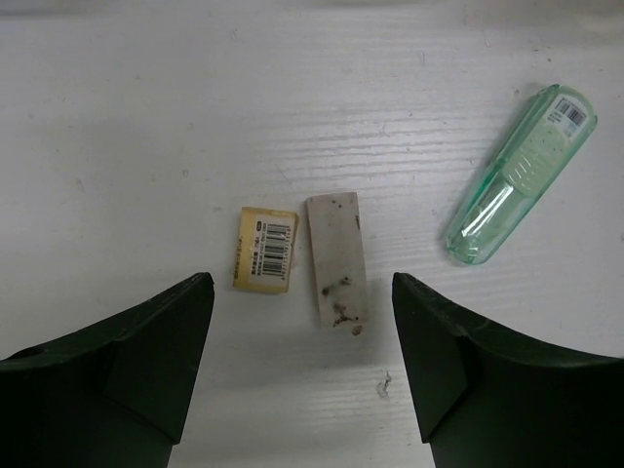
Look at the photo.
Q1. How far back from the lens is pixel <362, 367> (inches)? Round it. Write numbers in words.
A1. six inches

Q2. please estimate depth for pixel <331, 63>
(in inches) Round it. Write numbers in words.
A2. six inches

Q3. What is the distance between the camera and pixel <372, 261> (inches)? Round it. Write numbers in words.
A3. six inches

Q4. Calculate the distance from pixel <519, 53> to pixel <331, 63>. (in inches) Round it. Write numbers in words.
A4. three inches

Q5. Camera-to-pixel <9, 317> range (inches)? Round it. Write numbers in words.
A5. six inches

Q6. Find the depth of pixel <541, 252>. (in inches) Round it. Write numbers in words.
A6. seven inches

